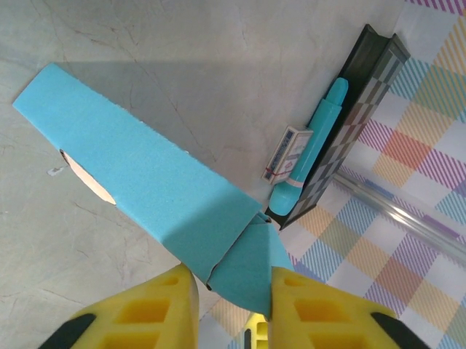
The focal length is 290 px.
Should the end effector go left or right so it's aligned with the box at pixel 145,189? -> Left, that's it.
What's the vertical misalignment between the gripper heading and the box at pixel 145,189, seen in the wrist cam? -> Nudge it 2.6 centimetres up.
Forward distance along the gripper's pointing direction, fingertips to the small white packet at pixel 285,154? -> It's 30.5 centimetres.
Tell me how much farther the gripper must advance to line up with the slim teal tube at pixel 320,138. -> 35.0 centimetres along the approach axis.
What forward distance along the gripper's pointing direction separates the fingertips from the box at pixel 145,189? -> Approximately 1.6 centimetres.
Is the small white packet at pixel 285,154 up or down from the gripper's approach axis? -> In the end effector's frame, pointing straight at the small white packet at pixel 285,154 requires the gripper to move down.
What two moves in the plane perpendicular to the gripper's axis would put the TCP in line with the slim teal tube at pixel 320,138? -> The sideways and vertical offset from the gripper's axis to the slim teal tube at pixel 320,138 is 14.1 centimetres to the right and 6.9 centimetres down.
